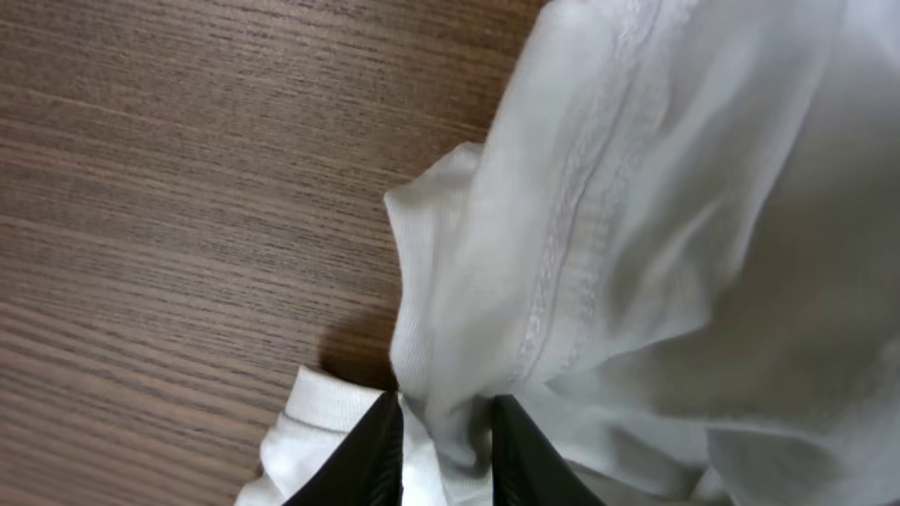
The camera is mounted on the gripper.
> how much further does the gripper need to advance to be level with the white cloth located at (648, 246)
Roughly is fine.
0.02 meters.
